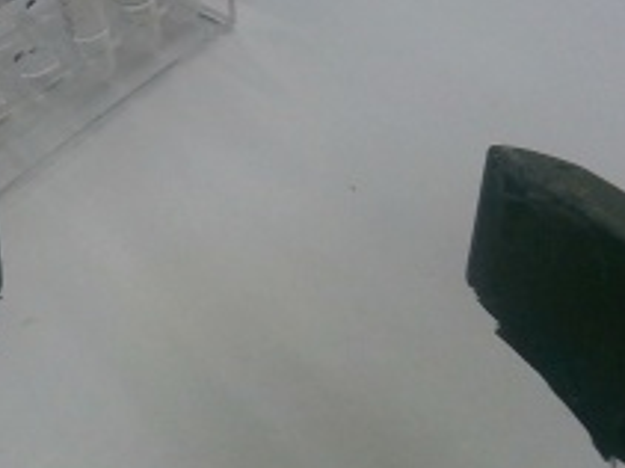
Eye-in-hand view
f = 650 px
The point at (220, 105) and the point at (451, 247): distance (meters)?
Approximately 0.099 m

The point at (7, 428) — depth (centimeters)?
Approximately 16.5 cm

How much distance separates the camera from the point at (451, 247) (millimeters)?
Approximately 209 mm

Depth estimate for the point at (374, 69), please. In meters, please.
Approximately 0.258 m

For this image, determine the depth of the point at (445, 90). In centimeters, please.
Approximately 25.2 cm

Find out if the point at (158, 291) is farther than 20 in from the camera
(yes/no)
No

